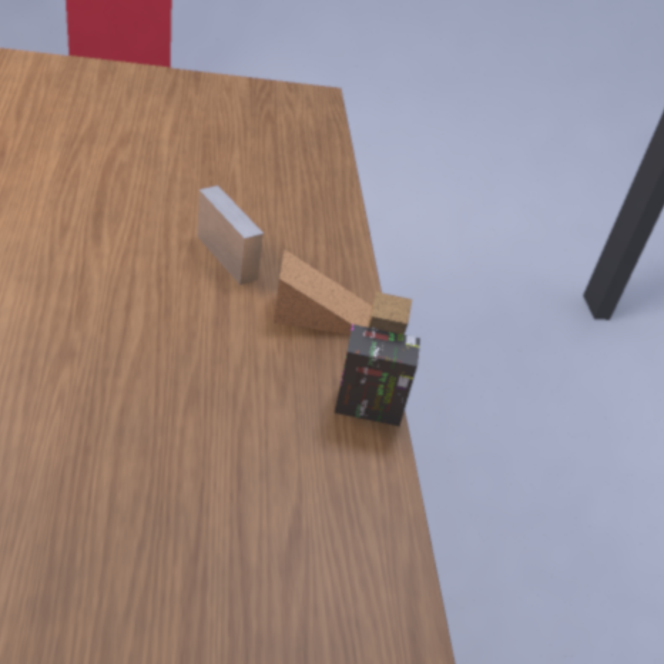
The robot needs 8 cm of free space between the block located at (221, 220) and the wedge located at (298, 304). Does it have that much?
No
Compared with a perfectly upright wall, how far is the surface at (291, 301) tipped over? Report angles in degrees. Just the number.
0
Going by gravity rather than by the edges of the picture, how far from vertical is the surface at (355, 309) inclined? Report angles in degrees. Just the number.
61
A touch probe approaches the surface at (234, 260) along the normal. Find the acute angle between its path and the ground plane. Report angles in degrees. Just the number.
0
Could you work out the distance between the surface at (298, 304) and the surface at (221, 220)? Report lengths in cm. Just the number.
18
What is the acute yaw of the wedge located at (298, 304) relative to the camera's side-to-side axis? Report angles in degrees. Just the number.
4
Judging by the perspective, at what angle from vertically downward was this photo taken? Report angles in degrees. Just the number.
49
